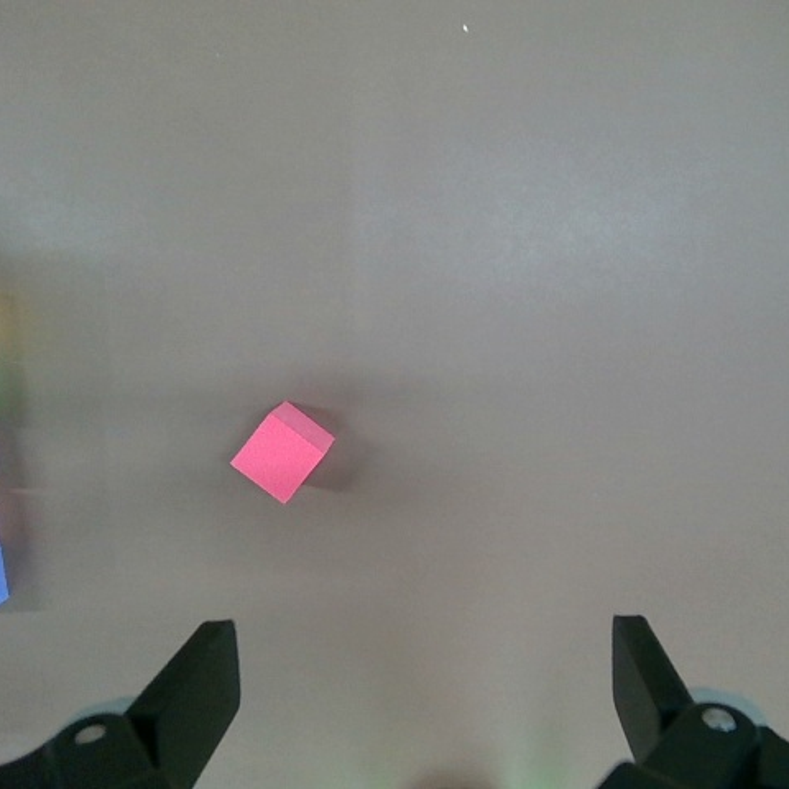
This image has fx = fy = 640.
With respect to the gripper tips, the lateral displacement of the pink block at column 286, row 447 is 5.7 in left.
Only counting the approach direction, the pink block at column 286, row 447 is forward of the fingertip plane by 15.5 in.
